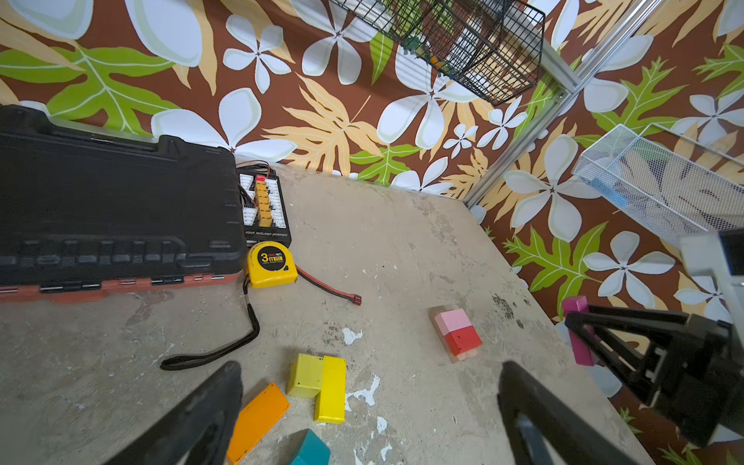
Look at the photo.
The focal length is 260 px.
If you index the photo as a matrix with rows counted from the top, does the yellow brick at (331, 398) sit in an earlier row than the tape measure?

No

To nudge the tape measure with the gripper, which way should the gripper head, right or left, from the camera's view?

Left

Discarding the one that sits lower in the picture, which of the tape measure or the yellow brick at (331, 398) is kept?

The tape measure

